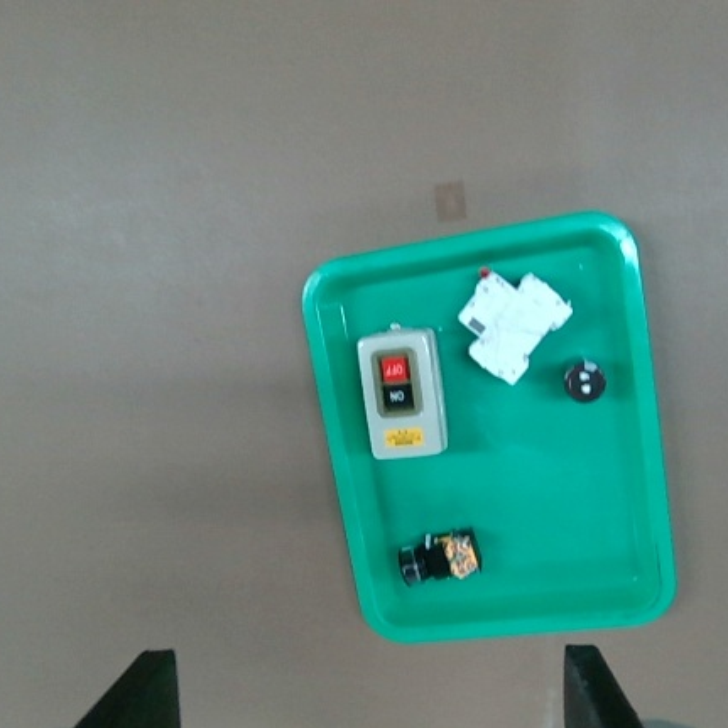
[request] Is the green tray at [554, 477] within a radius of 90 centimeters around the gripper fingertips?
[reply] Yes.
